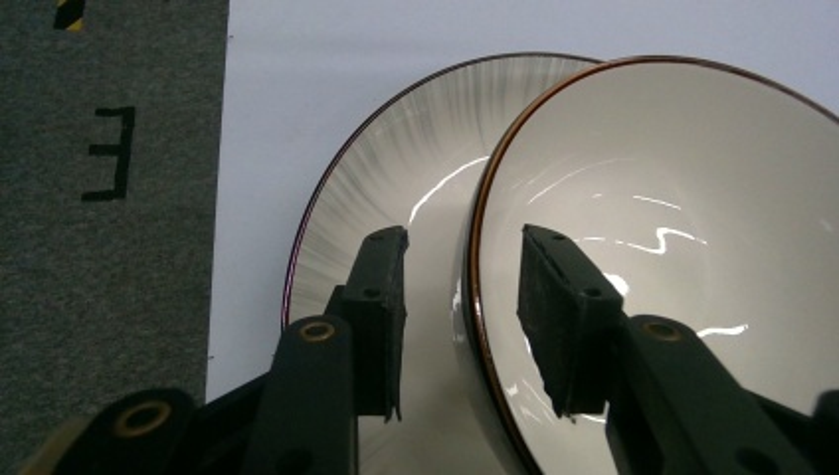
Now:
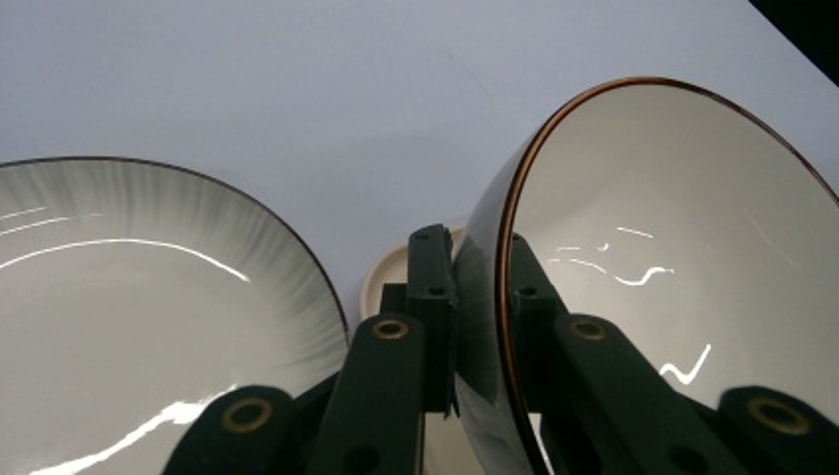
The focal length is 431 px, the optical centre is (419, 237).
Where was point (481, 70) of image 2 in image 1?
out of view
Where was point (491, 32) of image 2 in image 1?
out of view
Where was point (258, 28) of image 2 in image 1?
out of view
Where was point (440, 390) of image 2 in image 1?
on the gripper
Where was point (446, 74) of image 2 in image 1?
out of view
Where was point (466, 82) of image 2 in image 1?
out of view
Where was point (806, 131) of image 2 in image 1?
out of view
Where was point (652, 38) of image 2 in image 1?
out of view
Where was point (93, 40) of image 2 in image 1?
out of view
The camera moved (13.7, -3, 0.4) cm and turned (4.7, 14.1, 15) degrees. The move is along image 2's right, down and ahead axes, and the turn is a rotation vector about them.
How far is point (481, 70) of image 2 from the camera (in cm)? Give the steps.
Match in image 1: out of view, so can't triangulate
Depth ≈ 30.8 cm
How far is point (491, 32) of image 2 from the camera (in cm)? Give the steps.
Match in image 1: out of view, so can't triangulate
Depth ≈ 33.3 cm
